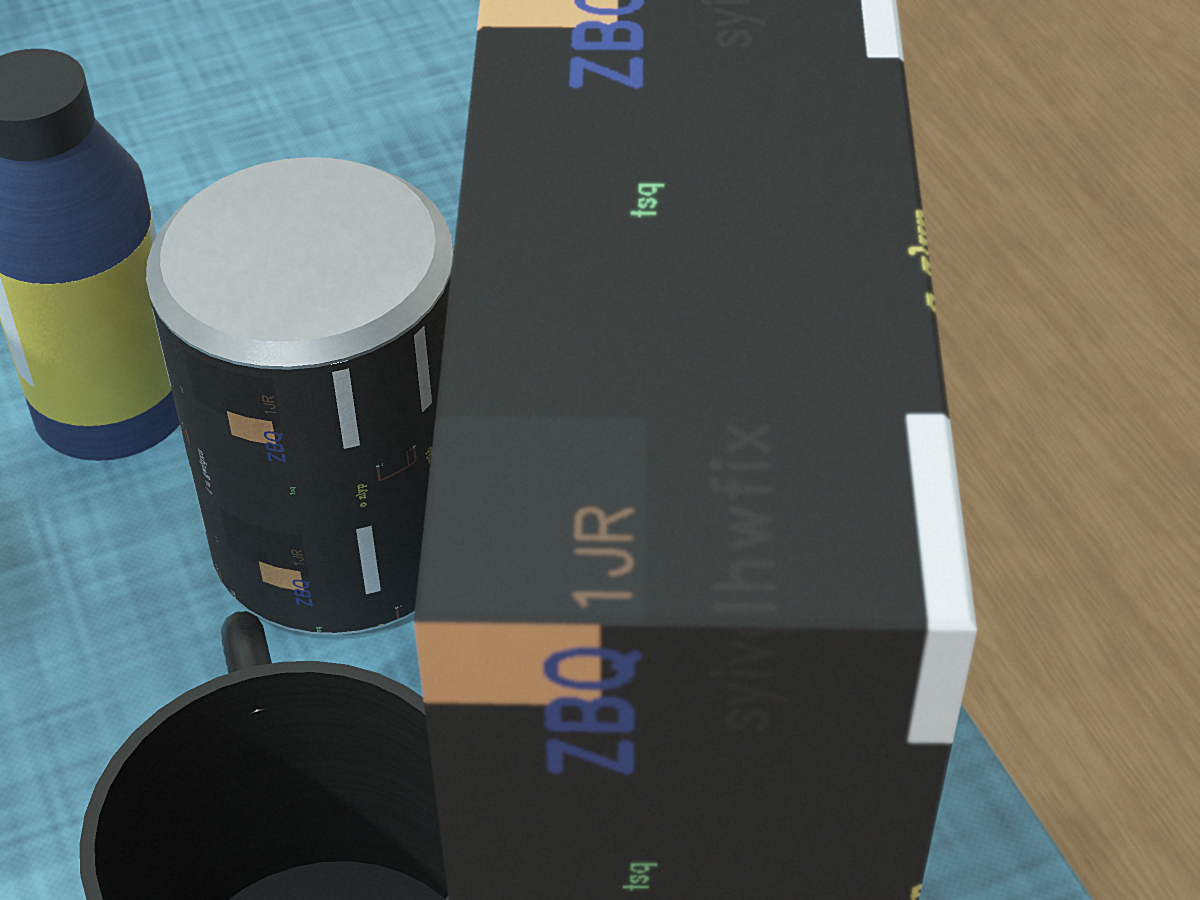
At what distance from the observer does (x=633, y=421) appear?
0.227 metres

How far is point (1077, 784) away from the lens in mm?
1418

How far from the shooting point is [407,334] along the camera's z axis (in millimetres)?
472

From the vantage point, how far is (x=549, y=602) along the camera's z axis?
0.210 metres

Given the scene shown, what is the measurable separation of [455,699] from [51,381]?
1.224ft

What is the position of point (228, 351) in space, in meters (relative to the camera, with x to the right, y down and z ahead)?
(-0.086, -0.023, 0.464)

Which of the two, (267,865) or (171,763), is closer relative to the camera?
(171,763)

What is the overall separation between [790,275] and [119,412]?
367 mm

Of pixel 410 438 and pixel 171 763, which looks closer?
pixel 171 763

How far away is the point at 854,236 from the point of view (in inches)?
9.75

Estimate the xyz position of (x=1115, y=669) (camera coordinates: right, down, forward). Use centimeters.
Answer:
(38.0, 16.2, 148.4)

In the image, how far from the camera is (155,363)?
0.571m

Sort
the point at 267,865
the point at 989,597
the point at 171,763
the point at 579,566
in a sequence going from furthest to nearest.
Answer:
the point at 989,597 → the point at 267,865 → the point at 171,763 → the point at 579,566

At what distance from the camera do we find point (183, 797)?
446 millimetres

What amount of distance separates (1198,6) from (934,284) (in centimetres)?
51.4

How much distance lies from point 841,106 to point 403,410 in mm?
238

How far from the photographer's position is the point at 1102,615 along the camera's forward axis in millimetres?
1518
